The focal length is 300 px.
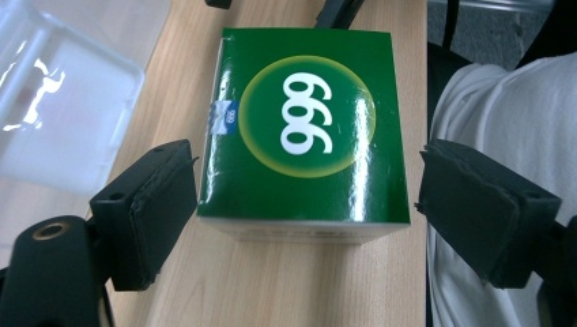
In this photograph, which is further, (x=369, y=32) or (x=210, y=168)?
(x=369, y=32)

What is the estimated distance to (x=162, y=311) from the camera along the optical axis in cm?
16.4

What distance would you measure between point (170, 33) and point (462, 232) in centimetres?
23.5

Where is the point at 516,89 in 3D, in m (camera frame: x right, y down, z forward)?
(0.173, -0.057, 0.223)

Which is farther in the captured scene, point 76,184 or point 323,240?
point 323,240

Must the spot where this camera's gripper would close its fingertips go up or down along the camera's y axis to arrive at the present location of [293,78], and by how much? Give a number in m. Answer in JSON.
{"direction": "up", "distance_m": 0.037}

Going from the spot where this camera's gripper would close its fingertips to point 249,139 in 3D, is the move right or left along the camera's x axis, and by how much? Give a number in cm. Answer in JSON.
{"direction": "left", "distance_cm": 2.5}

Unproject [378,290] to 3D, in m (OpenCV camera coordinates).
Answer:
(0.051, 0.072, 0.166)

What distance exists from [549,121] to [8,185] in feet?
1.154

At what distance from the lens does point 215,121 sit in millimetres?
108

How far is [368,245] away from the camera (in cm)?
17.4

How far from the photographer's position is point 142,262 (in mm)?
68

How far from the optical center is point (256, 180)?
10.8 cm

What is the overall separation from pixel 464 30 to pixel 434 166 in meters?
0.947

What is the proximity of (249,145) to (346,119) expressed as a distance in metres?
0.039

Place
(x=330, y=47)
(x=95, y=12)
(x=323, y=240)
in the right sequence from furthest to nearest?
(x=95, y=12)
(x=323, y=240)
(x=330, y=47)

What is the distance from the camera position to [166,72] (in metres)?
0.216

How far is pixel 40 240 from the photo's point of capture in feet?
0.201

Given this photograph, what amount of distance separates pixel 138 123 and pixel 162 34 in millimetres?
76

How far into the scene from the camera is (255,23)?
230 millimetres

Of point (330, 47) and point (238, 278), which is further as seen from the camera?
point (238, 278)

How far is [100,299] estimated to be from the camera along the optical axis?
0.051 m

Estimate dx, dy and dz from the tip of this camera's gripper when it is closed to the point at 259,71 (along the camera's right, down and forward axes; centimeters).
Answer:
(-2.1, -3.8, 0.4)

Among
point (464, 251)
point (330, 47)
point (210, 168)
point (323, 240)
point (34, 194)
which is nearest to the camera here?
point (464, 251)

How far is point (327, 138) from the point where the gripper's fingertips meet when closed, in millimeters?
13

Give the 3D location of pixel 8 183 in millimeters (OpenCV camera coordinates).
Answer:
(-180, 13, 189)

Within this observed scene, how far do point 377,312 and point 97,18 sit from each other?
0.957 ft
